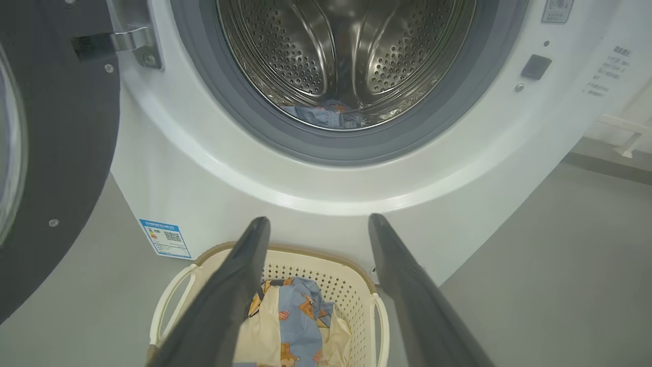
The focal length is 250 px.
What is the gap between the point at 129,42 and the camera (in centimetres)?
22.6

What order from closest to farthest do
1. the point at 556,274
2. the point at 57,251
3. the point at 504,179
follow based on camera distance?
1. the point at 57,251
2. the point at 504,179
3. the point at 556,274

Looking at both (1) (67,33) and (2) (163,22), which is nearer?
(1) (67,33)

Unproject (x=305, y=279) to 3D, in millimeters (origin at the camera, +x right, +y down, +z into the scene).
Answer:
(-35, 181, 450)

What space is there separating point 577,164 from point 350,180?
52.71 inches

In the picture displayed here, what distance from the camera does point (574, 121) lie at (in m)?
0.257

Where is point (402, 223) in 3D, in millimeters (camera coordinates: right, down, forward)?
(117, 69, 381)

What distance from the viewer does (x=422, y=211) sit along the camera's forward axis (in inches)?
14.22

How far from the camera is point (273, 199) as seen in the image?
0.370 m

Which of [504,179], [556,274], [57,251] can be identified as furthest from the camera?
[556,274]

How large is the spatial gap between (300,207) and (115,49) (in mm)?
272

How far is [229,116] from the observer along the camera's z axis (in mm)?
302

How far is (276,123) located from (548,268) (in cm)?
76.9

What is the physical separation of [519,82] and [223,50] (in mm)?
313

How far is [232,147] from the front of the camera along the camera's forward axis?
327 mm

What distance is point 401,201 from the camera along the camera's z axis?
1.176ft

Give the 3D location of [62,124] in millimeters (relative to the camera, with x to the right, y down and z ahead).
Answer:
(-208, -43, 190)

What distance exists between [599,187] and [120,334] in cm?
158.3

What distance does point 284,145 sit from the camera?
0.322m

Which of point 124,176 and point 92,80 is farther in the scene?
point 124,176

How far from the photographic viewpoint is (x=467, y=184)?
1.061ft

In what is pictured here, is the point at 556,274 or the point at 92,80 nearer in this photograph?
the point at 92,80

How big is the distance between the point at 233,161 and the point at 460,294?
542mm
